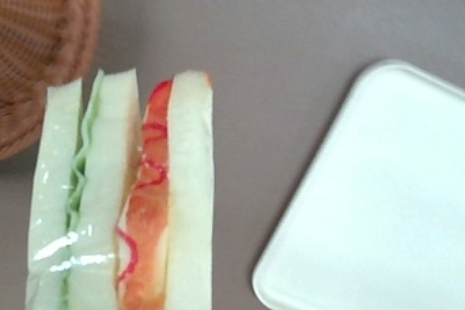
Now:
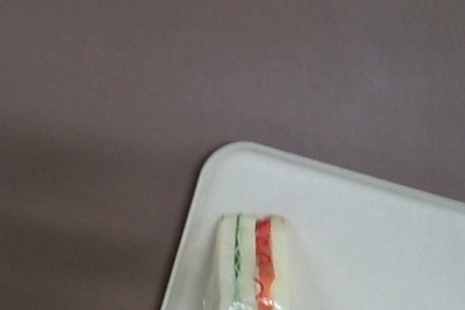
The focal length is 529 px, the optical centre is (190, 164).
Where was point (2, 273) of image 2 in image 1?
hidden
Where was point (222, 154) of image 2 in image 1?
[376, 70]
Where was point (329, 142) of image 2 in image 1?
out of view
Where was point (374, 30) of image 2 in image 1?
out of view
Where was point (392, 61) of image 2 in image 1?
out of view
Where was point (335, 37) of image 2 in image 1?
out of view
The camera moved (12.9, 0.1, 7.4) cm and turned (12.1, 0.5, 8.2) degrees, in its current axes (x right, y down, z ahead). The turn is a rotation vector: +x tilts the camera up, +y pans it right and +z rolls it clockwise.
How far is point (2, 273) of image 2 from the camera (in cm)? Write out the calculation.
Match in image 1: hidden, so can't triangulate
Depth by eye ≈ 40.9 cm
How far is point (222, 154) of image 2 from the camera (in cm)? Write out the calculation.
Match in image 1: (376, 70)
Lens distortion: small
Corrected for the turn = (376, 70) rotated by (-12.1, -0.5, -8.2) degrees = (360, 158)
Shift in x = 360 − 222 = 138 px
Pixels from centre = 360 − 190 = 170 px
Depth = (focal length × move right − pixels from centre × move ahead) ÷ shift = (529 × 12.9 − 170 × 7.4) ÷ 138 = (6824.1 − 1258) ÷ 138 = 5566.1 ÷ 138 = 40.3 cm
